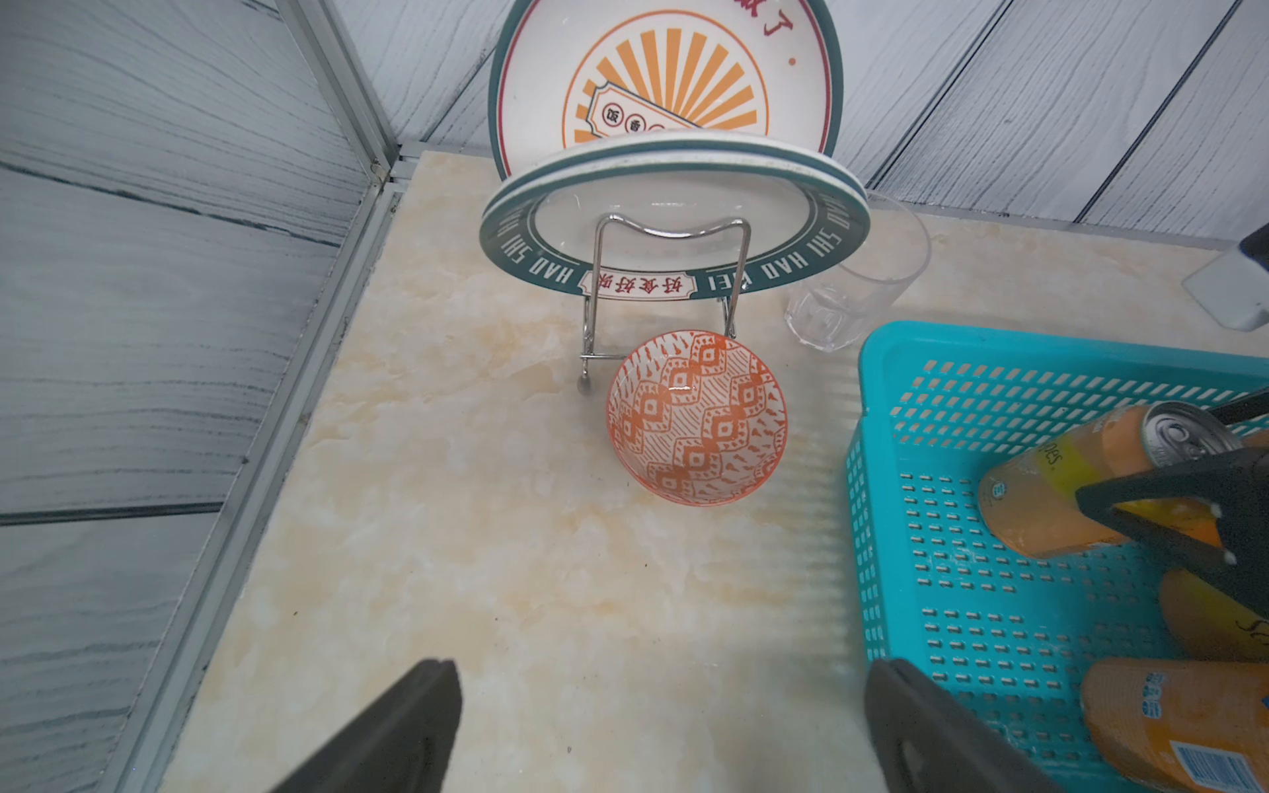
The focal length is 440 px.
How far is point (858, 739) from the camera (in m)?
0.265
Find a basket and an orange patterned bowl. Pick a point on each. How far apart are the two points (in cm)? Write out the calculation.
Basket: pixel (998, 620), depth ≈ 29.7 cm
Orange patterned bowl: pixel (698, 419), depth ≈ 32.7 cm
Gap in the image plane ≈ 23.4 cm
Depth gap = 32.7 - 29.7 = 3.0 cm
Total distance = sqrt(gap in the image plane^2 + depth gap^2) = sqrt(23.4^2 + 3.0^2) = 23.6 cm
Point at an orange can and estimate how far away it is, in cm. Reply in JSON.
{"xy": [1139, 439], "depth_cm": 22.4}
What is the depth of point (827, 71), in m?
0.231
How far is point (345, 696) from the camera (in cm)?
25.5
